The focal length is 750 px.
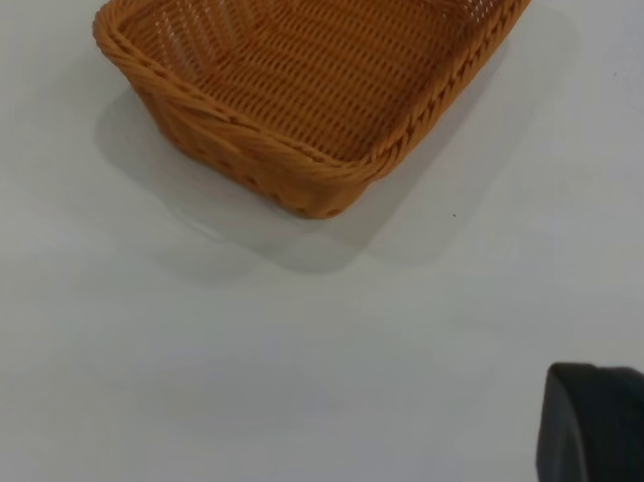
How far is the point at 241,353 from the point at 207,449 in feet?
0.19

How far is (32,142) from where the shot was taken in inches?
19.56

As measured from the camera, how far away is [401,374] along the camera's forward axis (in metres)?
0.43

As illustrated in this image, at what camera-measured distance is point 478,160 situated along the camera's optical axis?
530 mm

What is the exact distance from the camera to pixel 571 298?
1.566ft

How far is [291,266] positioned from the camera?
0.46 m

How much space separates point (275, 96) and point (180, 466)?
25.4cm

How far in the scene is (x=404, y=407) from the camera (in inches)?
16.41

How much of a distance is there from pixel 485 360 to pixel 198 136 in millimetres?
213

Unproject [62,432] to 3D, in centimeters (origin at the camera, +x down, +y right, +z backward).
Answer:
(9.9, -13.4, -38.9)

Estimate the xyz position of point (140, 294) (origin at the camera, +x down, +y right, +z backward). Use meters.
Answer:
(0.031, -0.107, -0.442)

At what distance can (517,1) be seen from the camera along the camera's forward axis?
49.1 cm

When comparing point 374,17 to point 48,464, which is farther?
point 374,17

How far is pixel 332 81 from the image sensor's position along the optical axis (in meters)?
0.53

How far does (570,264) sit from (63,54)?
378 millimetres

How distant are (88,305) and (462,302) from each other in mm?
221

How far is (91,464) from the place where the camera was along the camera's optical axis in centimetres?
38.2

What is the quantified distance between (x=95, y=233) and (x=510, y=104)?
1.015 ft

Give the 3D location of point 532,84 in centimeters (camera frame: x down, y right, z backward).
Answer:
(-11.8, 15.8, -57.5)
